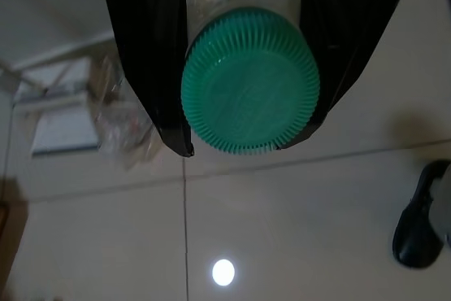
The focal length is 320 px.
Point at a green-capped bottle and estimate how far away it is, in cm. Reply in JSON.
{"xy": [249, 92], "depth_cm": 6.7}
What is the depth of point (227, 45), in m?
0.062
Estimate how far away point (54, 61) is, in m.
0.787
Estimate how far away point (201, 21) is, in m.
0.065
